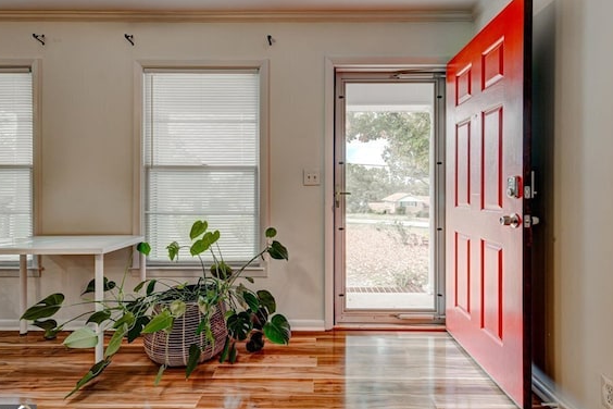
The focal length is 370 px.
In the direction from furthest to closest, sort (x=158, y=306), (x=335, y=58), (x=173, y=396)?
(x=335, y=58) → (x=158, y=306) → (x=173, y=396)

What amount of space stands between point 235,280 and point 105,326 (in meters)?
0.86

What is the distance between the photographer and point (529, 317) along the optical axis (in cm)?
163

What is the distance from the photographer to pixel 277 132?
269 cm

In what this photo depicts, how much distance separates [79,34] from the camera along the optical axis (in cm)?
270

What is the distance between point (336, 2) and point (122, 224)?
7.09 ft

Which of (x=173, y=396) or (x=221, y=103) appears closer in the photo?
(x=173, y=396)

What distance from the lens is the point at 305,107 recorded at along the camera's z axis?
2672mm

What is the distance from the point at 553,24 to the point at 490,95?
15.6 inches

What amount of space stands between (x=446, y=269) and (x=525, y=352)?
106 cm

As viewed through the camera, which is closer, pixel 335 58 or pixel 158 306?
pixel 158 306

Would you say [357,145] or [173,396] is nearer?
[173,396]

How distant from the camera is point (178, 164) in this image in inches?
107

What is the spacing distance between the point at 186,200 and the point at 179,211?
0.30 feet

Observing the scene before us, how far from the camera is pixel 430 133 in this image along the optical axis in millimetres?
2810

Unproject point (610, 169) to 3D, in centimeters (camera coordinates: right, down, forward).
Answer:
(114, -13, 138)

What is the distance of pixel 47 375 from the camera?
2.11 metres

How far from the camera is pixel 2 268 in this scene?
274cm

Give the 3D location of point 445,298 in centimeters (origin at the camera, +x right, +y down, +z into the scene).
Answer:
(105, 71, 281)

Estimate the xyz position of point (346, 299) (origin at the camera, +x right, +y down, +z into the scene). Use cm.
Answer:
(31, 73, 288)

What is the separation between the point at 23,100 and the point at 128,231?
122 centimetres

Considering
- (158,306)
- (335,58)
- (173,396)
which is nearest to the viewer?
(173,396)

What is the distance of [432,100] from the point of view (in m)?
2.80
